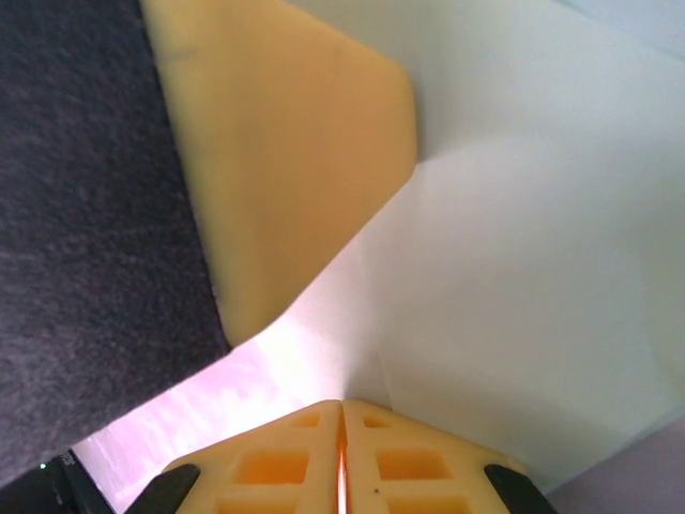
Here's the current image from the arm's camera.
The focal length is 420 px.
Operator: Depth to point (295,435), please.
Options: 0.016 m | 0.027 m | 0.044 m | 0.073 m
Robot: 0.073 m
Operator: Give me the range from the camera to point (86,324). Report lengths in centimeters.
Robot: 3.1 cm.
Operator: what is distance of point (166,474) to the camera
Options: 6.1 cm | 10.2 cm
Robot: 6.1 cm
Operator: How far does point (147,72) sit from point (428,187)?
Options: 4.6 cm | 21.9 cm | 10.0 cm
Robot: 4.6 cm
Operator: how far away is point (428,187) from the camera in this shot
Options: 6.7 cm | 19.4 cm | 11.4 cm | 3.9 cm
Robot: 6.7 cm
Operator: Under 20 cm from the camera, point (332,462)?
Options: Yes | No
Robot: Yes
